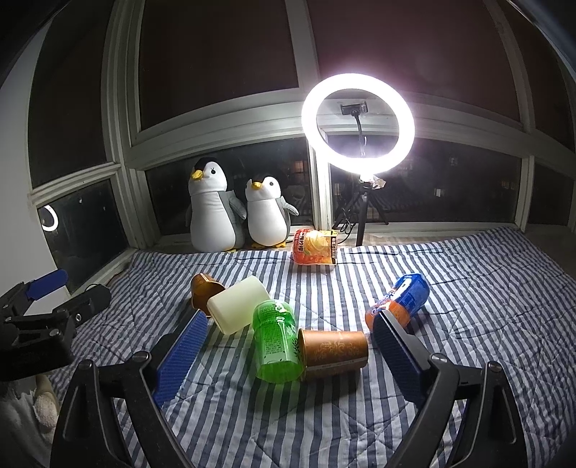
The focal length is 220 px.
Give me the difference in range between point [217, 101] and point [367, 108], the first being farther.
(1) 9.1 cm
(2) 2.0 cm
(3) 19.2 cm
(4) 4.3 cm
1
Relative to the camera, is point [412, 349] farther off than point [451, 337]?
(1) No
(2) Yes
1
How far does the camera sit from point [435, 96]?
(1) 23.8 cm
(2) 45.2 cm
2
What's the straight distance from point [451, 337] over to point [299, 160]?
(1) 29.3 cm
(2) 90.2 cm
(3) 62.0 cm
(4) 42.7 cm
3
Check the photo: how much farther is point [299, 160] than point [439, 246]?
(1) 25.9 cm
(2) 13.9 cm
2
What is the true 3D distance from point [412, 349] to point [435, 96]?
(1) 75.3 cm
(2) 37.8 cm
1
